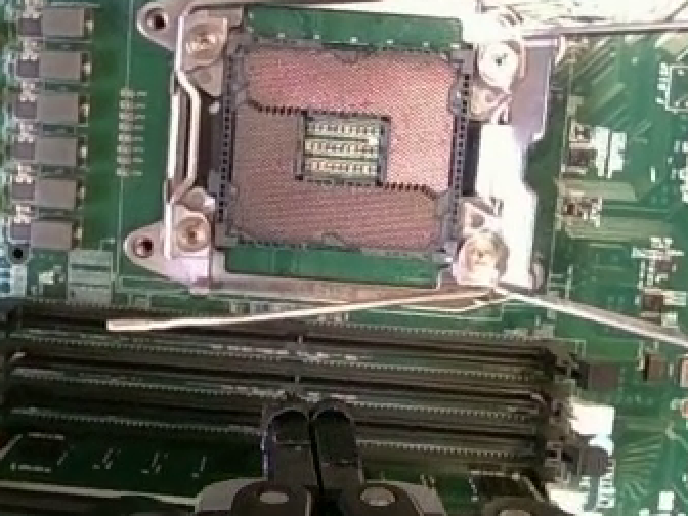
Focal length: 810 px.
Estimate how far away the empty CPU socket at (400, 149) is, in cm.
19.3
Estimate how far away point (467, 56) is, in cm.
19.0
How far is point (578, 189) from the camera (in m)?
0.196
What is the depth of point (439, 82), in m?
0.193
